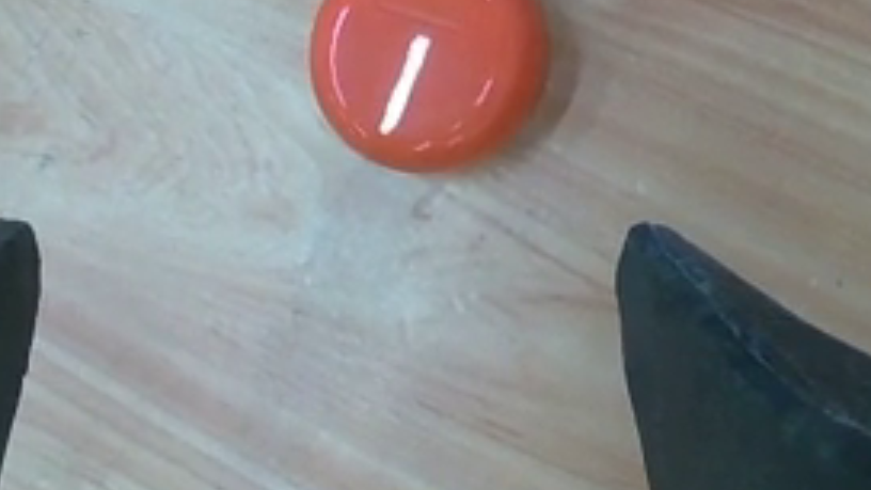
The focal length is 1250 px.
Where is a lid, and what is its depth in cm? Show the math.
Position in the image: (427, 46)
Endpoints: (312, 54), (545, 54)
Span in pixels = 545 - 312 = 233 px
Physical span ≈ 4.8 cm
Depth = focal length × physical span / span in pixels = 1250 × 4.8 / 233 = 25.8 cm
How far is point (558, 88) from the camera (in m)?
0.260
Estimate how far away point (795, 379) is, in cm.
9.8
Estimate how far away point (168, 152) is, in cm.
28.8
